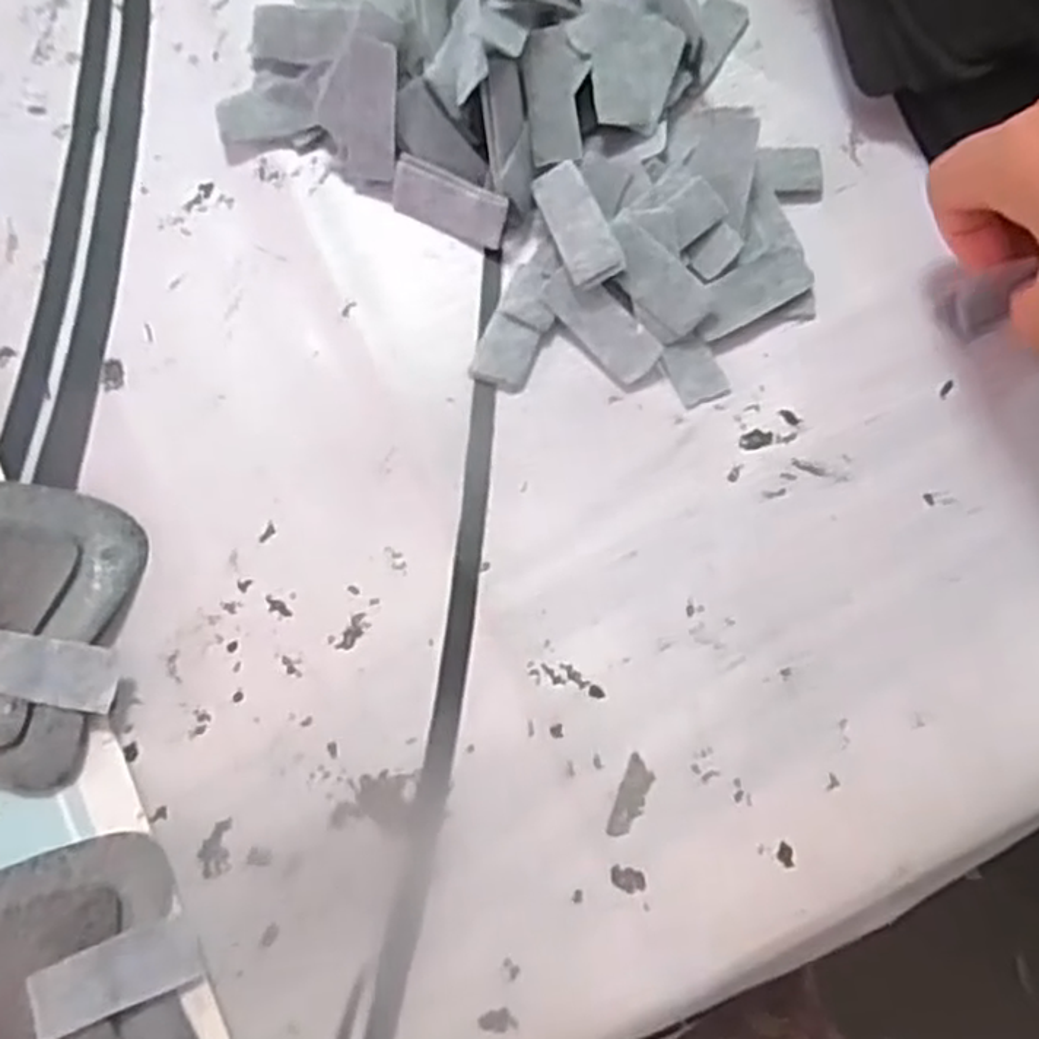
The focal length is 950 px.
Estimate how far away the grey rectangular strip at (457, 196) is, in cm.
35.0
